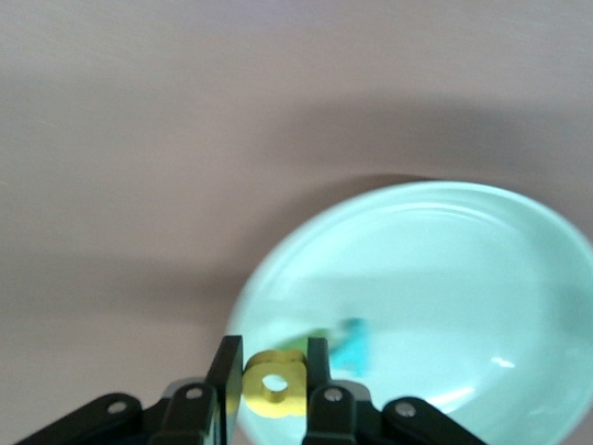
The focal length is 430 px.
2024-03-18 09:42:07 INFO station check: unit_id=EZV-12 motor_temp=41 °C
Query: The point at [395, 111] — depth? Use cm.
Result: 20.0
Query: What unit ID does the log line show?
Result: The unit ID in the log line is EZV-12.
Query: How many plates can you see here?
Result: There is one plate.
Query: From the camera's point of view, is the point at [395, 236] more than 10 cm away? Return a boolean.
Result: true
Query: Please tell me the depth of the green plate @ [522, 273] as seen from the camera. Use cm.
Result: 22.4
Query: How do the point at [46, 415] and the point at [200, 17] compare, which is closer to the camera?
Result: point at [200, 17]
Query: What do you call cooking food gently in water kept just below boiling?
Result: Simmering or poaching
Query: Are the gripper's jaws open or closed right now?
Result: Closed on a small piece
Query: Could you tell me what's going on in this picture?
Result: A black gripper is holding a small yellow piece with a hole in it above a pale mint-green plate. Blurry blue and green pieces can be seen on the plate, which rests on a plain greyish-beige surface.
